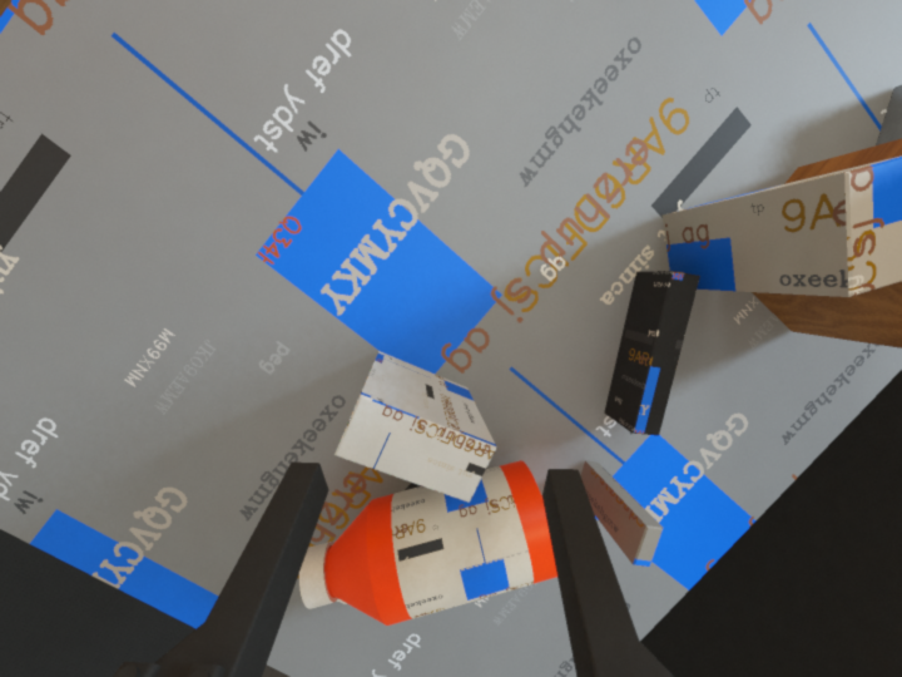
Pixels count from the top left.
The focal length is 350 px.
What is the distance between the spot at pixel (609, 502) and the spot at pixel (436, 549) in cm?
roughly 10.8 centimeters
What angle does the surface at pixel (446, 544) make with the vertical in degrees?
roughly 54°
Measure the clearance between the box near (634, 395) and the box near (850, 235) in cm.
roughly 0.6 centimeters
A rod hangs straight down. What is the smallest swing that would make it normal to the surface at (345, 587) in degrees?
roughly 37°
